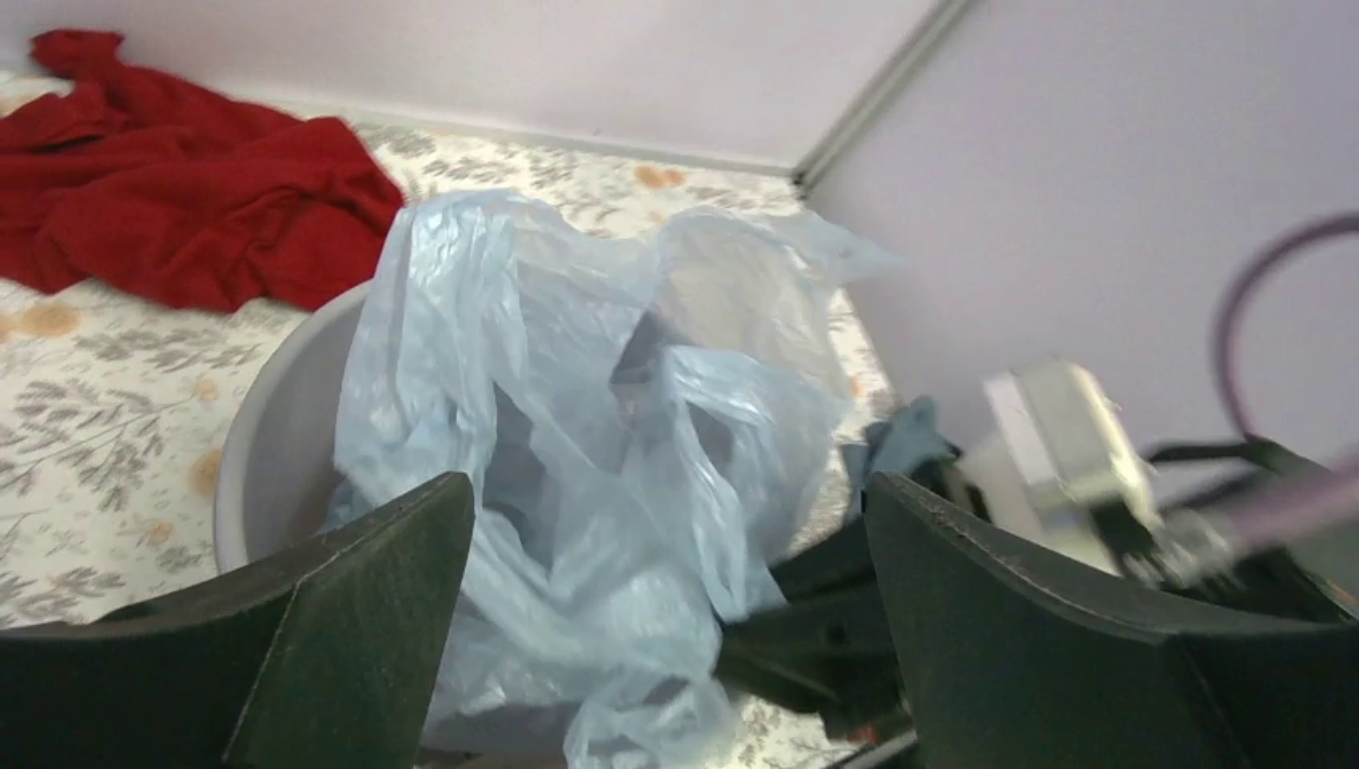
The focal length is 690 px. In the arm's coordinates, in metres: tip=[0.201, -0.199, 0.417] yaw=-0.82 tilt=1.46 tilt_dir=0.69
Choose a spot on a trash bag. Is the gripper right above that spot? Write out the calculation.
Trash bag: at (681, 372)
Where the gripper would land: (544, 583)
Gap right in the image ≈ 0.020 m
Gap up in the image ≈ 0.055 m
Image right, in the arm's axes = (cos(yaw), sin(yaw)) = (cos(-0.82), sin(-0.82)) = (0.682, -0.731)
Image up, in the arm's axes = (-sin(yaw), cos(yaw)) = (0.731, 0.682)
Move = gap right × image right + gap up × image up = 0.020 × (0.682, -0.731) + 0.055 × (0.731, 0.682) = (0.054, 0.023) m
New position = tip + move = (0.201, -0.199) + (0.054, 0.023) = (0.255, -0.176) m
Length of the move = √(0.054² + 0.023²) = 0.059 m
Lined up (within 0.02 m)? 0.059 ≥ 0.02, so no
